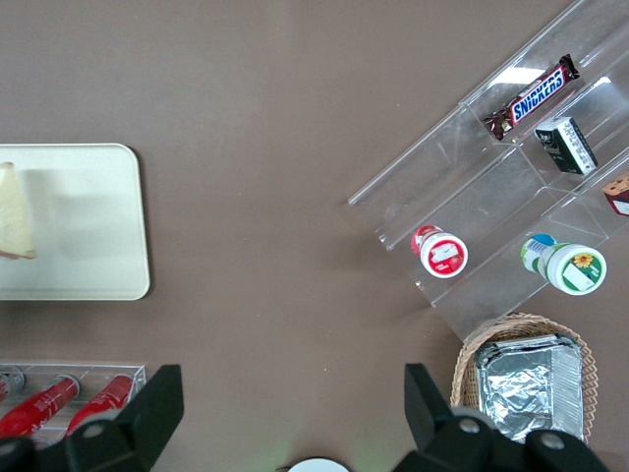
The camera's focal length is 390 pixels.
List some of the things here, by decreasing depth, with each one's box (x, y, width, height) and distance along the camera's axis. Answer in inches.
wicker basket: [450, 313, 148, 129]; 24.6 in
clear plastic tray: [349, 0, 280, 339]; 23.8 in
white round object: [421, 232, 48, 46]; 16.6 in

